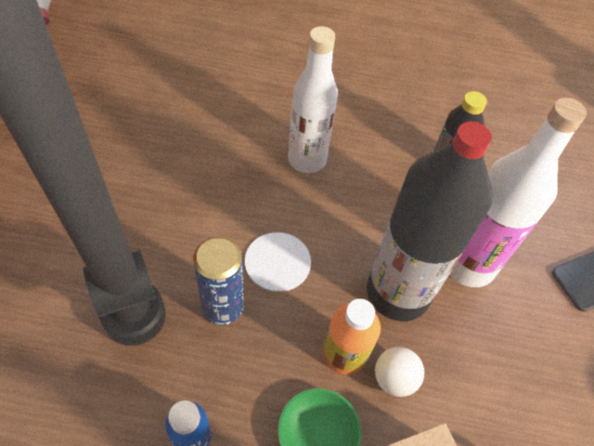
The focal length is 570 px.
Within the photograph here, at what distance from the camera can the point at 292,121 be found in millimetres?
791

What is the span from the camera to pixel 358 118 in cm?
92.6

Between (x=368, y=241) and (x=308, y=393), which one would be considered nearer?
(x=308, y=393)

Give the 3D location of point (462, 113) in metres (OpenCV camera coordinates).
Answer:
(0.228, -0.150, 0.782)

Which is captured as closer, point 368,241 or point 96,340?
point 96,340

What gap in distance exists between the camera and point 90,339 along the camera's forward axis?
0.696 m

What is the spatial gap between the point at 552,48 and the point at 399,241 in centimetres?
67.1

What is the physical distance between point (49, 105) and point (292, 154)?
1.713ft

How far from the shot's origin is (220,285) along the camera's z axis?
62.1 centimetres

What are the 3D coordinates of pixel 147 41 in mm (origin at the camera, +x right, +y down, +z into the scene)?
(-263, -318, 994)

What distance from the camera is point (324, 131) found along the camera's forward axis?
0.787 m

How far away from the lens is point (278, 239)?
2.581ft

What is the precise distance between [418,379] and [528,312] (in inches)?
8.24

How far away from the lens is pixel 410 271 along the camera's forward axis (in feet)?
2.067

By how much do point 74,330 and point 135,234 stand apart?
15.0 cm

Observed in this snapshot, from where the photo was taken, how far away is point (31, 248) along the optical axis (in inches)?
29.87

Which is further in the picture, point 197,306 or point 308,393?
point 197,306
